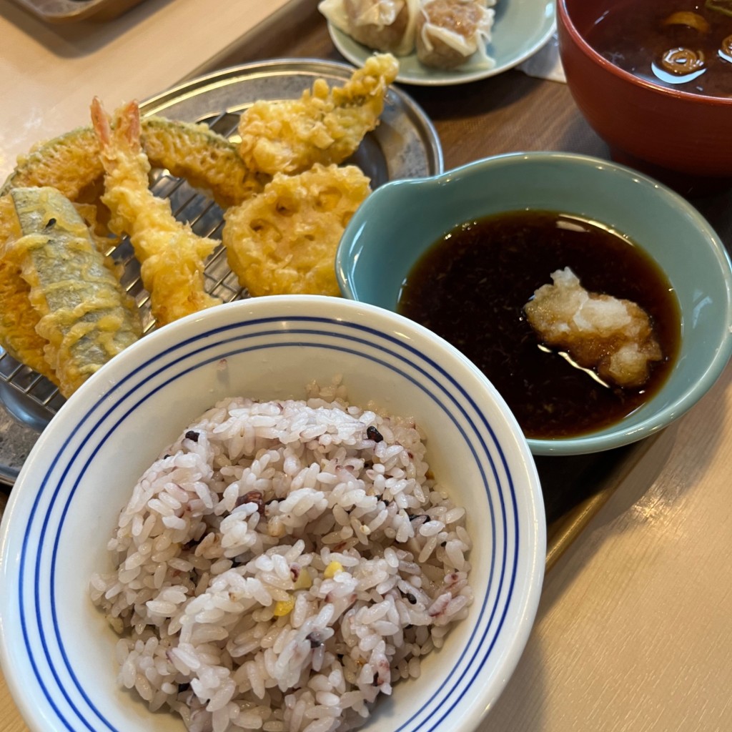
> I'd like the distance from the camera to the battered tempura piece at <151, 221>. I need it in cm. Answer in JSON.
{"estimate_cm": 44.7}
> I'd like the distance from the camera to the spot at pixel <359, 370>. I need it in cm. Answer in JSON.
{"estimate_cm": 34.6}
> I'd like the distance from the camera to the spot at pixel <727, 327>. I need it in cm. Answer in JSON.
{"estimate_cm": 36.9}
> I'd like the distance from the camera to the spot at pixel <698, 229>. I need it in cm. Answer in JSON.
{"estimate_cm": 39.5}
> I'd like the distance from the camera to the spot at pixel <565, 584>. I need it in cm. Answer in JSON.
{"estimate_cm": 37.9}
